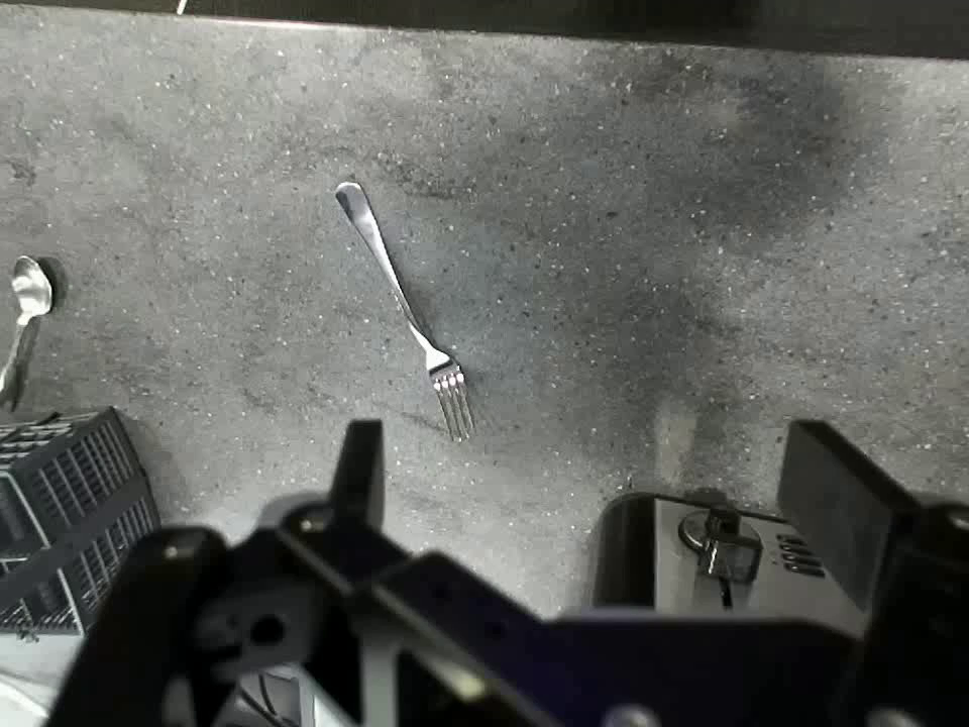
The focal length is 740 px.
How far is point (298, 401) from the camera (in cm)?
57.5
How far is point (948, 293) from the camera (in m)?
0.439
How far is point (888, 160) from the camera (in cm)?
41.4
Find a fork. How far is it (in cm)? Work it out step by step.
Location: (442, 367)
Endpoints: (350, 181), (470, 434)
Size in the image = sqrt((470 - 350)^2 + (434 - 181)^2) = 280 px
Actual size: about 20.3 cm
Distance from the camera = focal length * actual size / size in the image = 740 * 20.3 / 280 = 53.6 cm
